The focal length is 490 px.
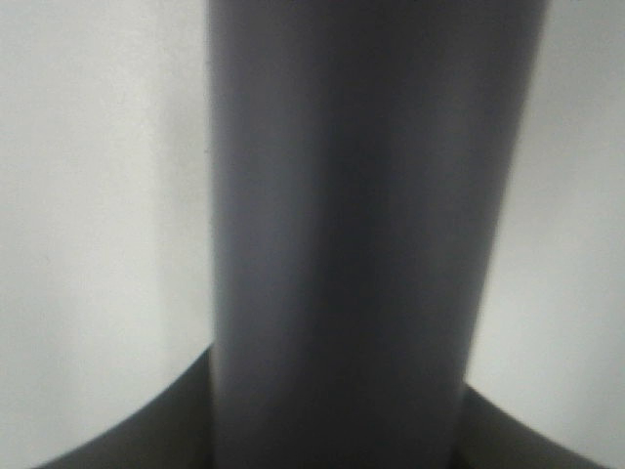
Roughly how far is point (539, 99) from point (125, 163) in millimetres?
121

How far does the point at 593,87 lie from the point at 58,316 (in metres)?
0.184

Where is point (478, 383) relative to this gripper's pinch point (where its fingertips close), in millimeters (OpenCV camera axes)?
(62, 31, 65)

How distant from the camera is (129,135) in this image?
0.143 meters

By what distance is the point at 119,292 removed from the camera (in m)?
0.168

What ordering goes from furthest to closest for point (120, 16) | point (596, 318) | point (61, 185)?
1. point (596, 318)
2. point (61, 185)
3. point (120, 16)

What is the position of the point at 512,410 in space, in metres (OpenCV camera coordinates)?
(0.077, 0.075, 0.191)

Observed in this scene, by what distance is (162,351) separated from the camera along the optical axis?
179mm

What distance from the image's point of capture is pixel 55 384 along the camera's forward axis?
0.187m

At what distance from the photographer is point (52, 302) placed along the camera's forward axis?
0.557 ft

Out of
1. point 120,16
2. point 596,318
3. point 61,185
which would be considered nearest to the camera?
point 120,16

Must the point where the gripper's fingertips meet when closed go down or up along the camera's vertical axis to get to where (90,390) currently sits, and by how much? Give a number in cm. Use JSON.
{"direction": "down", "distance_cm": 3.4}

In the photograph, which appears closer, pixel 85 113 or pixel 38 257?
pixel 85 113

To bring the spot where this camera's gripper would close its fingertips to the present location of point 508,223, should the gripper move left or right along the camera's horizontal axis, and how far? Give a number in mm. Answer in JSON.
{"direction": "right", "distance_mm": 61}

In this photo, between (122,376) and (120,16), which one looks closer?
(120,16)

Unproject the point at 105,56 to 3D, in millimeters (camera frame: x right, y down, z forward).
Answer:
(-56, -44, 133)

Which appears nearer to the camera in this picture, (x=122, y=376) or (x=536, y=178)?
(x=536, y=178)

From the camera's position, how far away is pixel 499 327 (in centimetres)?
17.3

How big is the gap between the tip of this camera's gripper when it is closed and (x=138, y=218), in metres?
0.072

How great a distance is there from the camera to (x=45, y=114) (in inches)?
5.53

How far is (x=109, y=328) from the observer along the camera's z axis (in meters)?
0.175

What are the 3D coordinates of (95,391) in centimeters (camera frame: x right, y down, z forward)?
(-8.3, 6.6, 18.8)

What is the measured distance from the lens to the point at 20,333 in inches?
6.92

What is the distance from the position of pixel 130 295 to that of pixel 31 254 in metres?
0.034

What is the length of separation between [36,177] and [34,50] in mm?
38

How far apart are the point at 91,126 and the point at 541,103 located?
12.8cm

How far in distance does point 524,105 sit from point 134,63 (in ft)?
0.357
